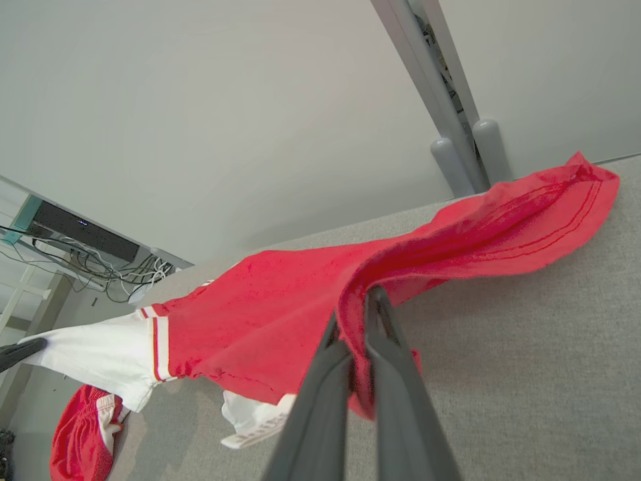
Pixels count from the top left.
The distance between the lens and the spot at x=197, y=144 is 66 cm.
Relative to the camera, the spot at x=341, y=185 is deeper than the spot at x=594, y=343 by 50 cm.
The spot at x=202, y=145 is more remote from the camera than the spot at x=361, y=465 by 44 cm.
